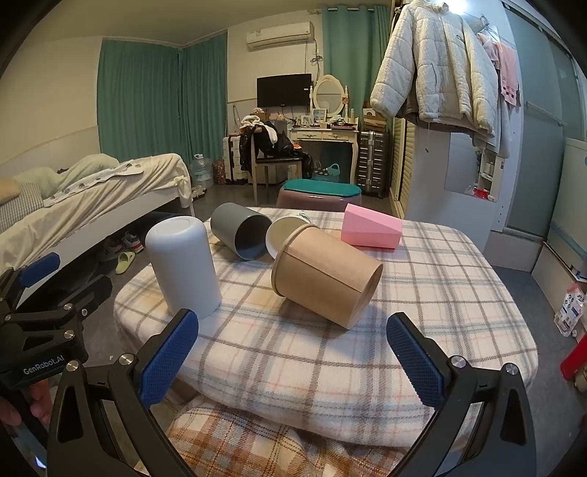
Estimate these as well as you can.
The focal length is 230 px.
The brown paper cup at (325, 275) is staying where it is; to get the pink cup at (371, 228) there, must it go farther from the camera or closer to it?
(1) farther
(2) closer
(2) closer
Is the width of the pink cup at (371, 228) shorter than 3.4 centimeters?
(1) Yes
(2) No
(2) No
